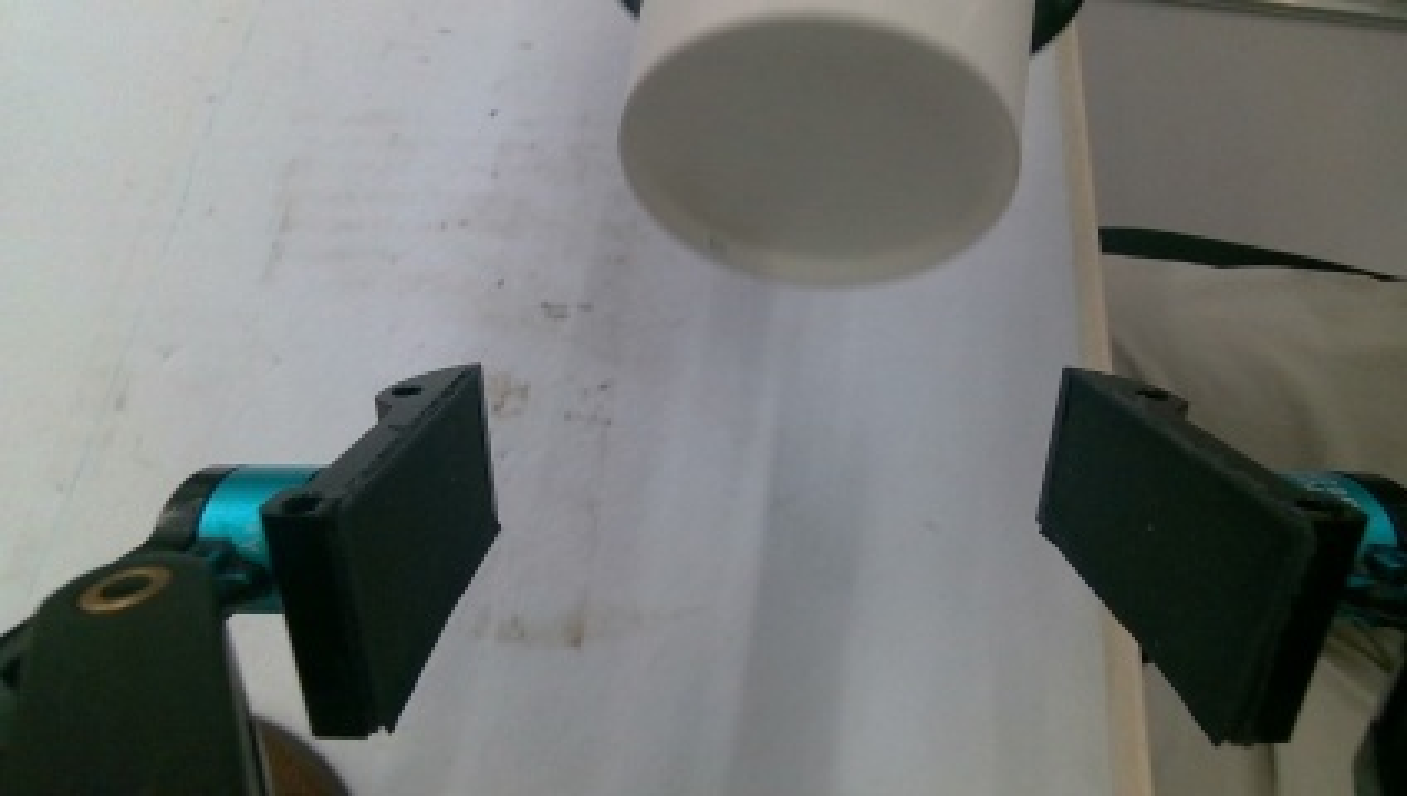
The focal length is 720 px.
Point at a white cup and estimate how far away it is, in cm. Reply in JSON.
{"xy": [824, 114], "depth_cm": 9.1}
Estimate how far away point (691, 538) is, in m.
0.200
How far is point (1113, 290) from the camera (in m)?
0.348
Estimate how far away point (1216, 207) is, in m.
0.871
